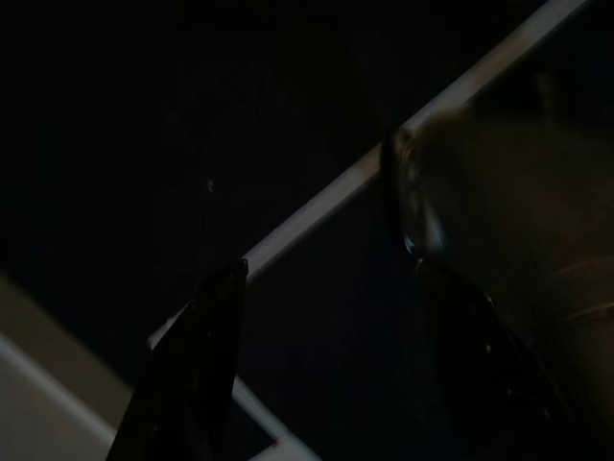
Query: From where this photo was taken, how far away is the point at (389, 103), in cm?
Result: approximately 54.6 cm
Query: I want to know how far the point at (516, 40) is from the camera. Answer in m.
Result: approximately 0.525 m
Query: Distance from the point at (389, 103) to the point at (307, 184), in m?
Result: approximately 0.163 m
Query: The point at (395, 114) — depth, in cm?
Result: approximately 54.9 cm
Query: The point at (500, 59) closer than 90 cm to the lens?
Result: yes
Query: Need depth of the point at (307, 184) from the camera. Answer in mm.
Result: approximately 576 mm
